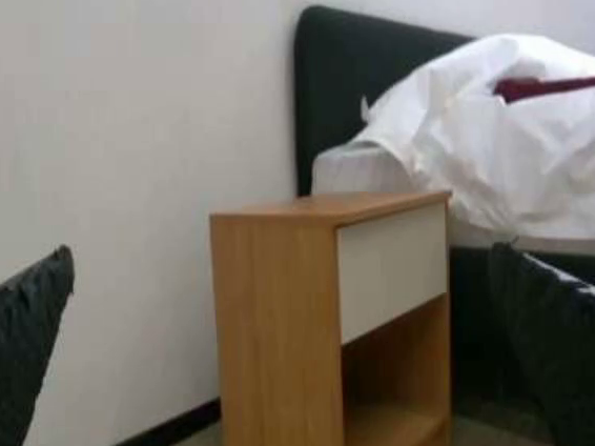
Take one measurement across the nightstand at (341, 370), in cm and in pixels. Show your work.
Real size ~ 49.1 cm
Endpoints: (220, 374), (449, 368)
Size in pixels = sqrt((449 - 220)**2 + (374 - 368)**2) = 229 px
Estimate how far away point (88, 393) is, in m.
1.139
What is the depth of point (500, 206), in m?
1.056
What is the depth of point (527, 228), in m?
1.025
